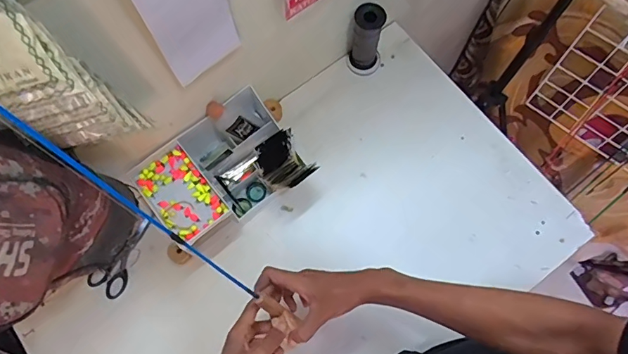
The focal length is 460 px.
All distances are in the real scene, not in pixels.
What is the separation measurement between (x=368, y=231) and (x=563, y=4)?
52.9cm

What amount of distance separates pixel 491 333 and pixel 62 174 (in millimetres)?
473

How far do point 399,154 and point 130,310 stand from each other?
0.500 m

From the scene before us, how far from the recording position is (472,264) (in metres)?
0.735

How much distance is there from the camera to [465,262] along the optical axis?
73.6cm

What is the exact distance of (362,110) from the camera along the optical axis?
31.41 inches

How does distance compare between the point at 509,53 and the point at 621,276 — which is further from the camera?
the point at 621,276

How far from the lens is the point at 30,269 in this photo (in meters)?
0.418

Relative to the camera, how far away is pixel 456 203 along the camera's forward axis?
0.754 m

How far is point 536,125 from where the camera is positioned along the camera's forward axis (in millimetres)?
1228

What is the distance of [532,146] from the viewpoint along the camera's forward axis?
1268mm

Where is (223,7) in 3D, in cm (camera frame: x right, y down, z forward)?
(-10.3, -19.1, 51.9)

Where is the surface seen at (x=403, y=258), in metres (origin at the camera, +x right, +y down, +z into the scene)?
(0.147, 0.135, 0.750)

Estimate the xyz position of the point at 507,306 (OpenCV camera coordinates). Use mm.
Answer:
(196, 131, 463)

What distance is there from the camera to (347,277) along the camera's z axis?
55.9 centimetres

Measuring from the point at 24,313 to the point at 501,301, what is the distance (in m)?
0.466

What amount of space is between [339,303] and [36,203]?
1.115 feet

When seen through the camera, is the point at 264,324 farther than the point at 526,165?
No

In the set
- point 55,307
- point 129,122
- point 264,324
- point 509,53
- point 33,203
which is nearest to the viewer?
point 33,203

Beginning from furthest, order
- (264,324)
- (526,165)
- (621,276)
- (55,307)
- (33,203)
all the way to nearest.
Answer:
1. (621,276)
2. (526,165)
3. (55,307)
4. (264,324)
5. (33,203)

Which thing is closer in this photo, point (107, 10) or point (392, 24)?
point (107, 10)

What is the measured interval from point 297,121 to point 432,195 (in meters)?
0.257

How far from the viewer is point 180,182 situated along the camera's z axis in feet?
2.192
